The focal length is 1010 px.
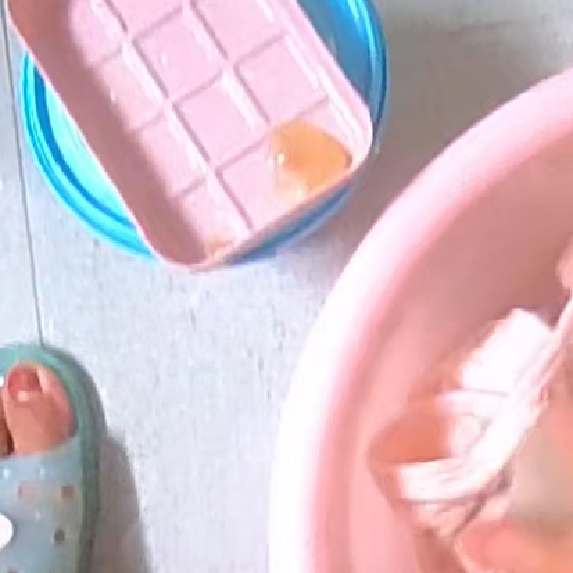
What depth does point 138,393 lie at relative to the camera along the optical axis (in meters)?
0.498

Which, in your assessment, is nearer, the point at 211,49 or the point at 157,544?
the point at 211,49

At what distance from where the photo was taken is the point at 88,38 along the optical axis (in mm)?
374

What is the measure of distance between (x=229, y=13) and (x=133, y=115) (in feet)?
0.168

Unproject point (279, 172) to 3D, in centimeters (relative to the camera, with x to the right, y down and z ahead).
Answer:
(-0.2, -4.0, 36.1)

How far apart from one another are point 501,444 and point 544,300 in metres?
0.085

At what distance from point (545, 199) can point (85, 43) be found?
20.8cm

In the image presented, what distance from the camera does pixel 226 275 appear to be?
491 mm

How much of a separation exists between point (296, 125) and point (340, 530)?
0.154 meters

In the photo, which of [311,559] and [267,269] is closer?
[311,559]

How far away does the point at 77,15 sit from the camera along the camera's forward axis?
374 millimetres

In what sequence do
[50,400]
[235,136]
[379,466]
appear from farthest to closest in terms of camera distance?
1. [50,400]
2. [379,466]
3. [235,136]

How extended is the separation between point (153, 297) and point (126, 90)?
0.484ft

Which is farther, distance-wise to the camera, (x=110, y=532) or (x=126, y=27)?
(x=110, y=532)

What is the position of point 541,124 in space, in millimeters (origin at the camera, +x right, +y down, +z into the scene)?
(92, -58, 363)

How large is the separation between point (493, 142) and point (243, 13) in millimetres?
102

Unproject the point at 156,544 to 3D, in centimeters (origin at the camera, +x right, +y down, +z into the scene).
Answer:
(-6.4, 12.7, 49.6)

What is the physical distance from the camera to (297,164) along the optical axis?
360 millimetres

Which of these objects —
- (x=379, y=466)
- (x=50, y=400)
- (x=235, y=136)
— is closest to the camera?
(x=235, y=136)

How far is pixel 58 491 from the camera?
0.462 m

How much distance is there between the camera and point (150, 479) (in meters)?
0.497

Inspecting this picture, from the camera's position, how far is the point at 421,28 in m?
0.486

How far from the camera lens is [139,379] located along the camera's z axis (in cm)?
49.8
